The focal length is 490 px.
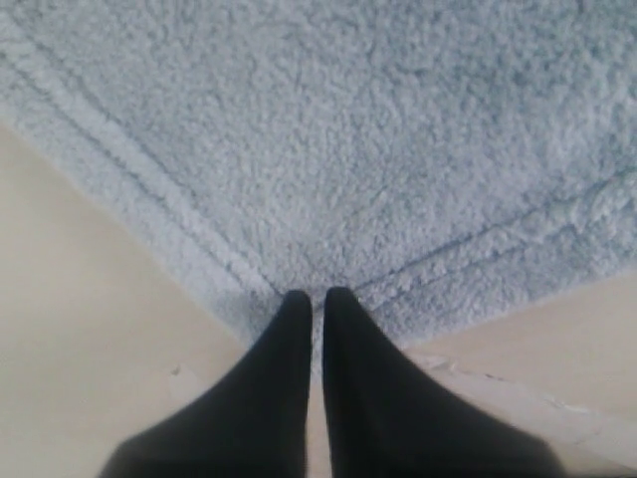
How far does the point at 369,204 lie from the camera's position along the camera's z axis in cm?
11.1

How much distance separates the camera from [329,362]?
0.331 ft

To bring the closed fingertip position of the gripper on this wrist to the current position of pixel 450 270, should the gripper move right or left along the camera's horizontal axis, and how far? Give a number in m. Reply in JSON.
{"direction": "right", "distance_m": 0.030}

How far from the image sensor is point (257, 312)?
0.136m

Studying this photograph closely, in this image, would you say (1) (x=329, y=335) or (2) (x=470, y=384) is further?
(2) (x=470, y=384)

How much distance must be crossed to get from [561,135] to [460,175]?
0.065 ft

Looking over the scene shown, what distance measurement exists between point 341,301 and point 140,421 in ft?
0.431

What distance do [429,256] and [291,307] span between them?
0.118 ft

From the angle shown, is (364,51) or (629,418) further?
(629,418)

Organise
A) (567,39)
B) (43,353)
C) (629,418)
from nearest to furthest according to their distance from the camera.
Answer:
1. (567,39)
2. (629,418)
3. (43,353)

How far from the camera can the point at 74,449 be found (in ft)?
0.727

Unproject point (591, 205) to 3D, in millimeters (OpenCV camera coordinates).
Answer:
(56, -2, 100)

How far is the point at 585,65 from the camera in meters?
0.086

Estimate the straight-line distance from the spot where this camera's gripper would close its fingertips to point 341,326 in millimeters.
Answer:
27

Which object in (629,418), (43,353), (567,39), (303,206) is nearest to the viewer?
(567,39)

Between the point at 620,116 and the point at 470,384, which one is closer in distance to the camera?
the point at 620,116

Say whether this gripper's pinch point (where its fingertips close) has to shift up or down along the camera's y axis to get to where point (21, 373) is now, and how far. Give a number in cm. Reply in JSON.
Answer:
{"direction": "down", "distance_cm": 2.9}

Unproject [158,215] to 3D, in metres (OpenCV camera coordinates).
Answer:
(-0.039, 0.000, 0.122)

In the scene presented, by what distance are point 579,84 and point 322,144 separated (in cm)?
4.9

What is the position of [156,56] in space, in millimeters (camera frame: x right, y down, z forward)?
(-32, -32, 99)

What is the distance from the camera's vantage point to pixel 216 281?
13.1 centimetres

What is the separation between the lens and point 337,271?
0.408ft

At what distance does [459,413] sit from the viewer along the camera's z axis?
6.5 cm

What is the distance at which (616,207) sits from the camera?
0.099 m

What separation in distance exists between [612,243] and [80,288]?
5.67 inches

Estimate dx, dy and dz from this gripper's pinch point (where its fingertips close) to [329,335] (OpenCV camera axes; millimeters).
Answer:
(1, -8, -21)

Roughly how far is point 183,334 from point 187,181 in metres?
0.062
